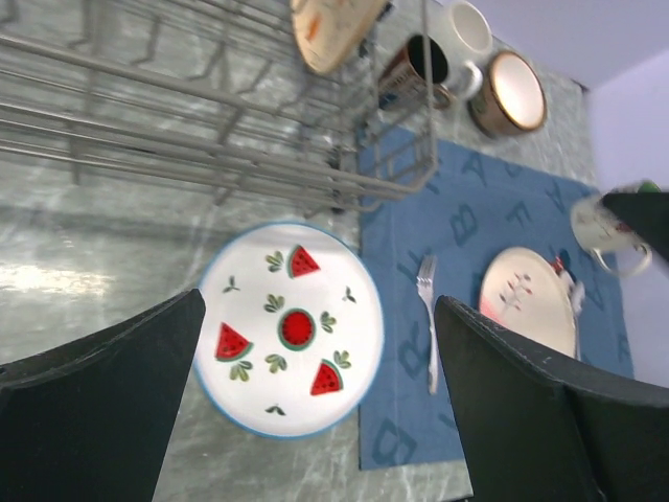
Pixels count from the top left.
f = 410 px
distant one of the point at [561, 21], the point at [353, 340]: point at [561, 21]
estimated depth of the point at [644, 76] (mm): 781
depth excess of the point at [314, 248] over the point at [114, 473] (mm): 341
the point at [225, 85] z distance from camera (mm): 433
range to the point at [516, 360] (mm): 86
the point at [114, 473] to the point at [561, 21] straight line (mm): 876
